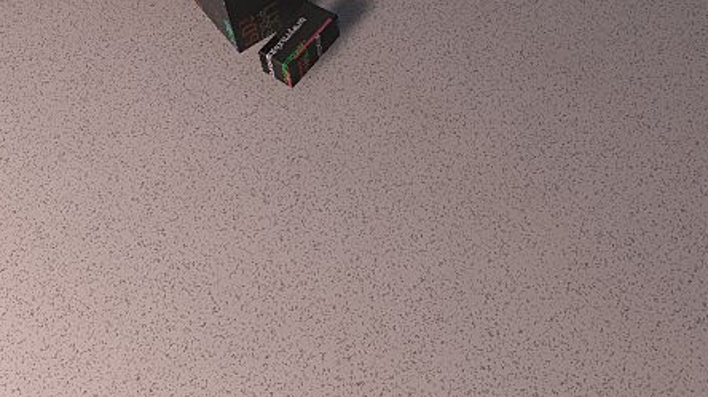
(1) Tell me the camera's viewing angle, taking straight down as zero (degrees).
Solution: 25 degrees
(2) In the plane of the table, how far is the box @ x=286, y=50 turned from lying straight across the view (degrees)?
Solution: 55 degrees
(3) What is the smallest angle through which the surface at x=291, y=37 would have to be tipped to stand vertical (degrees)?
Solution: 90 degrees
